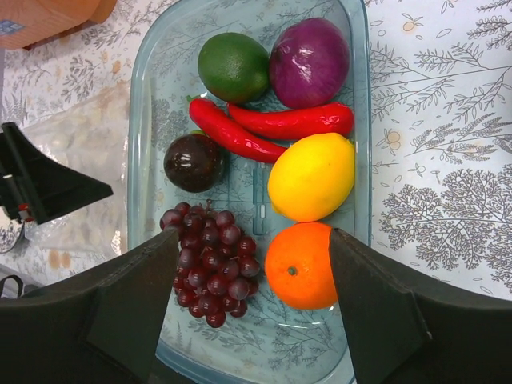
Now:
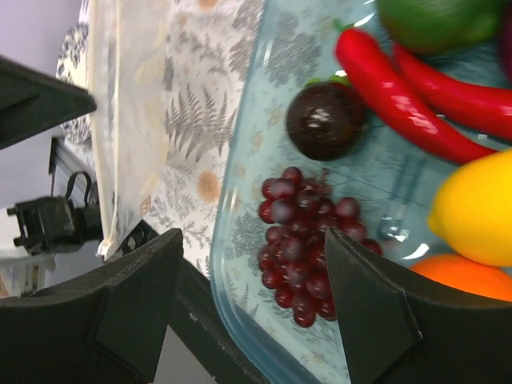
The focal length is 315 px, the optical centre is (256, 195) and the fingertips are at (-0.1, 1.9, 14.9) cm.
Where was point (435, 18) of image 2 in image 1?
[230, 80]
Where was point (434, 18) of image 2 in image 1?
[230, 80]
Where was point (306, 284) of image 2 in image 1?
[206, 286]
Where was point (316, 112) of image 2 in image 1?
[182, 155]
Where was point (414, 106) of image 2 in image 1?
[244, 136]
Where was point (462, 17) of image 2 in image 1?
[245, 76]
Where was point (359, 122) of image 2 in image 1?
[212, 154]
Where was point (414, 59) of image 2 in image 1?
[235, 107]
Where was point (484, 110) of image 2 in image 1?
[278, 125]
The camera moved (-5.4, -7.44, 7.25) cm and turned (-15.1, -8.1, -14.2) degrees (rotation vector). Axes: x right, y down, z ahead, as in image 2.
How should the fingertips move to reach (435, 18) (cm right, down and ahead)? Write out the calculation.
Match in image 1: (230, 80)
Lens distortion: small
Corrected for the turn = (230, 80) rotated by (15.1, 8.1, 14.2) degrees = (319, -25)
Parallax in x = 319 - 435 = -116 px
Pixels from centre = 319 - 256 = 63 px
Depth = (focal length * move right - pixels from centre * move ahead) / parallax = (315 * (-5.4) - 63 * 7.25) / (-116) = (-1701 - 456.75) / (-116) = -2157.75 / (-116) = 18.6 cm
Right of the camera ≈ 10.7 cm
Down from the camera ≈ -10.6 cm
From the fingertips = (right, down, depth) - fingertips = (10.7, -10.6, 18.6) - (-0.1, 1.9, 14.9) = (10.8, -12.5, 3.7) cm
Is that point where the fingertips would close? no
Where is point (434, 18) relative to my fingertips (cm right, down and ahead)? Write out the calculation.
Match in image 1: (230, 80)
Lens distortion: small
Corrected for the turn = (230, 80) rotated by (15.1, 8.1, 14.2) degrees = (319, -25)
Parallax in x = 319 - 434 = -115 px
Pixels from centre = 319 - 256 = 63 px
Depth = (focal length * move right - pixels from centre * move ahead) / parallax = (315 * (-5.4) - 63 * 7.25) / (-115) = (-1701 - 456.75) / (-115) = -2157.75 / (-115) = 18.8 cm
Right of the camera ≈ 10.8 cm
Down from the camera ≈ -10.7 cm
From the fingertips = (right, down, depth) - fingertips = (10.8, -10.7, 18.8) - (-0.1, 1.9, 14.9) = (10.9, -12.6, 3.9) cm
Is that point where the fingertips would close? no
